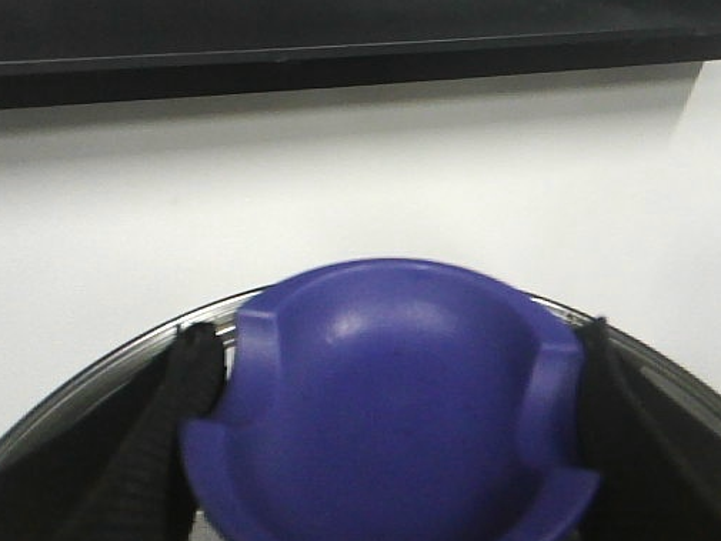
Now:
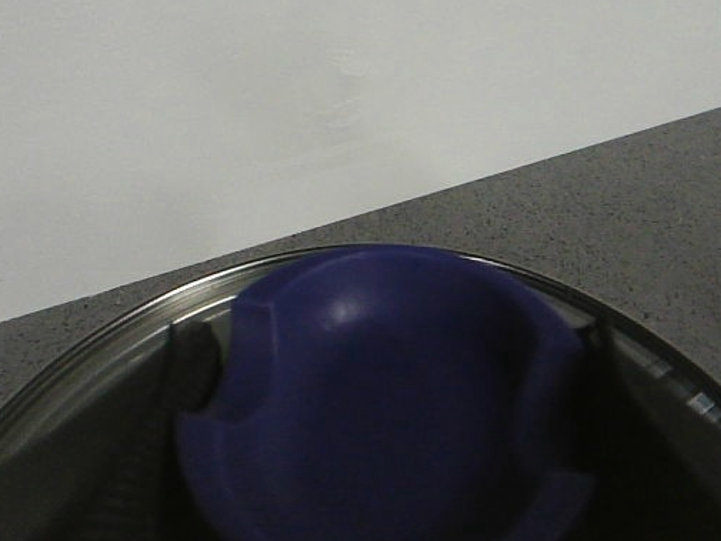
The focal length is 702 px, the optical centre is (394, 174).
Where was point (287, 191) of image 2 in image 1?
hidden
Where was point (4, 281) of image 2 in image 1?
hidden
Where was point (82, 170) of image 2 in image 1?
hidden
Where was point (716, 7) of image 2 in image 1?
out of view
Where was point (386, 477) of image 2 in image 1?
moved
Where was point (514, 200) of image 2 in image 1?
hidden
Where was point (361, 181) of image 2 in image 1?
hidden
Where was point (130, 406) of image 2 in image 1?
on the gripper
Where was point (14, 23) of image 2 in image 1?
hidden
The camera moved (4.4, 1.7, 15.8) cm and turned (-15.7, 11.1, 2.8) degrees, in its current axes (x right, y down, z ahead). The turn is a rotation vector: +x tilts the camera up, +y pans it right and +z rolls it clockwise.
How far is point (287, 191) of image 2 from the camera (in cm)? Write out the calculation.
Same point in image 1: hidden, so can't triangulate
Estimated depth ≈ 41.1 cm
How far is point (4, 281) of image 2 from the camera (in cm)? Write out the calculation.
Same point in image 1: hidden, so can't triangulate
Estimated depth ≈ 35.4 cm
